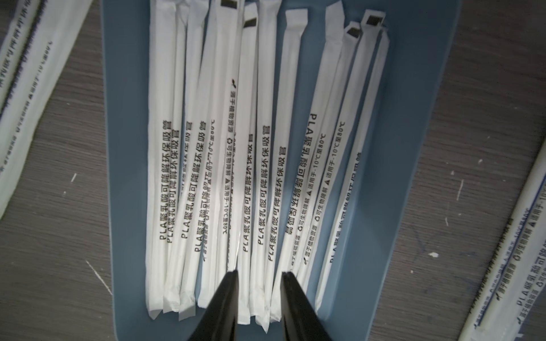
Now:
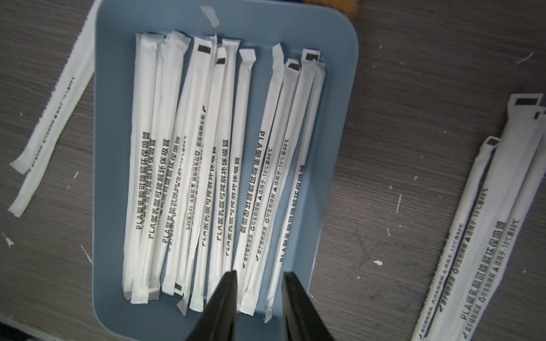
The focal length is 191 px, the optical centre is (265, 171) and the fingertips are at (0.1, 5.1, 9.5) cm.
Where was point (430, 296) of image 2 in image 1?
[488, 285]
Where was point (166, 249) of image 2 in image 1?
[200, 259]
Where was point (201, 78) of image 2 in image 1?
[227, 43]
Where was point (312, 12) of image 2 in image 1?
out of view
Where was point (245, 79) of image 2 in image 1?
[294, 50]
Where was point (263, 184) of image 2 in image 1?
[313, 177]
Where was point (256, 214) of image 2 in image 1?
[304, 212]
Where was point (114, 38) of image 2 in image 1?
out of view
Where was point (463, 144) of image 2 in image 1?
[533, 121]
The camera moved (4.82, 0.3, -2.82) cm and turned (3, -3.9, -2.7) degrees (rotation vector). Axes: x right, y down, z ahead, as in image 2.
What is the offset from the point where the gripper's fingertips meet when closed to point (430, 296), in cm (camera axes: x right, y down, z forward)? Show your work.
In image 1: (488, 285)
Lens distortion: small
Without the rotation = (488, 285) rotated by (-3, 3.9, 2.7) degrees = (524, 322)
Parallax in x = 524 − 430 = 94 px
Pixels from centre = 524 − 265 = 259 px
Depth = (focal length × move right − pixels from centre × move ahead) / parallax = (191 × 4.82 − 259 × (-2.82)) / 94 = (920.62 − (-730.38)) / 94 = 1651 / 94 = 17.6 cm
Right of the camera ≈ 15.3 cm
Down from the camera ≈ 10.8 cm
From the fingertips = (right, down, depth) − fingertips = (15.3, 10.8, 17.6) − (0.1, 5.1, 9.5) = (15.2, 5.7, 8.1) cm
Between the fingers? no
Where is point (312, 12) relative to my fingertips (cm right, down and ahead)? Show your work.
In image 1: out of view, so can't triangulate
Estimated depth ≈ 12.1 cm
Right of the camera ≈ 3.0 cm
Down from the camera ≈ -9.4 cm
From the fingertips = (right, down, depth) − fingertips = (3.0, -9.4, 12.1) − (0.1, 5.1, 9.5) = (2.9, -14.5, 2.6) cm
Between the fingers? no
